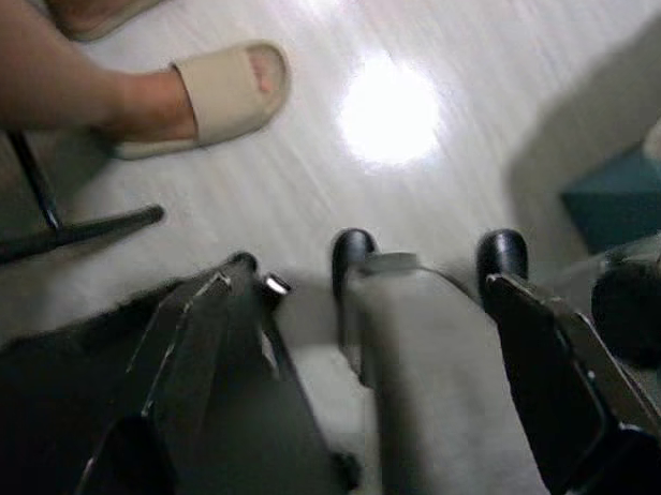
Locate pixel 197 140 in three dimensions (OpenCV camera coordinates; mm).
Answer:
(-171, -138, 558)

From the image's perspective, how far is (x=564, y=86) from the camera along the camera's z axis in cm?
61.3

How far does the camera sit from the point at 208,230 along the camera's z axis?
60.4 centimetres

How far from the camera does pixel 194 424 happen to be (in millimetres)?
84

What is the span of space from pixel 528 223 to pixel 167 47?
561mm

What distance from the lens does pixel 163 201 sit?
595 mm

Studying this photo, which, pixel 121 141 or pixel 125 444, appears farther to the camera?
pixel 121 141

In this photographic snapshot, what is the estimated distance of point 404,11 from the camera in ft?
1.942

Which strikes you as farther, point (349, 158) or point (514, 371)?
point (349, 158)

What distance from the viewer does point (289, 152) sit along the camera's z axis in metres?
0.606

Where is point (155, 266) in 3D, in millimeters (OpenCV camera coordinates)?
(-244, 26, 605)

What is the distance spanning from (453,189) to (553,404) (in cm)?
56.4

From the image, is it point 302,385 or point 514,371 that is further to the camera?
point 302,385

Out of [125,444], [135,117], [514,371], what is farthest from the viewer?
[135,117]

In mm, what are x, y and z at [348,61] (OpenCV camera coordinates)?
(24, -258, 596)

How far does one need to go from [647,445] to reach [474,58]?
0.633m

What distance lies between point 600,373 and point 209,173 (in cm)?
58.0

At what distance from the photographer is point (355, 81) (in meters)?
0.599

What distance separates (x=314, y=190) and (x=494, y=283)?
1.674 feet

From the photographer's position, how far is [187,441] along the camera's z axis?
7.9cm

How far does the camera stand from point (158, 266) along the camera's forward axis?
605mm

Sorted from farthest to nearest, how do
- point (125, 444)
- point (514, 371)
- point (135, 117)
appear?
point (135, 117) → point (514, 371) → point (125, 444)

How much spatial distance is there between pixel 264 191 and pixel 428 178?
0.232m
